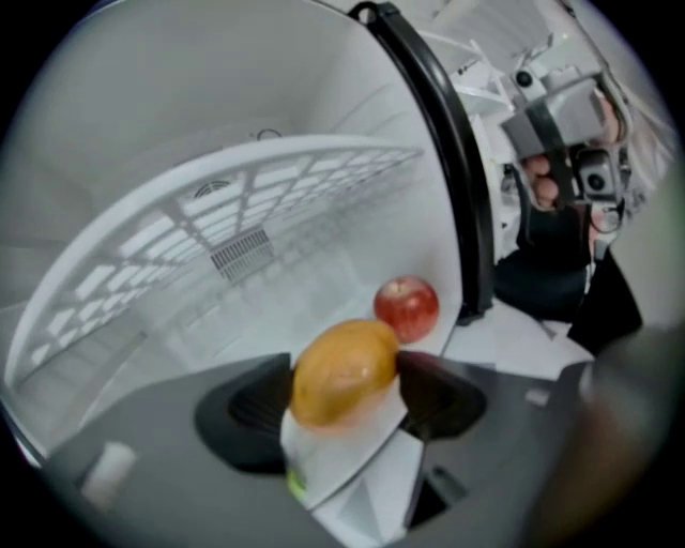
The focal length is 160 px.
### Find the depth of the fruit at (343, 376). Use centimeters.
7.4 cm

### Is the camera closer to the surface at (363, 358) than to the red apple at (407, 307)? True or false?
true

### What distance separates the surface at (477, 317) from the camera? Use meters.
0.211 m

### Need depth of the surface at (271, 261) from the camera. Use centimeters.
24.1 cm

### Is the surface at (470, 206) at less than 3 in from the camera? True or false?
false

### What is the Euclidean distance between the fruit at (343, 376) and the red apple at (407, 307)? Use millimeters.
109 mm

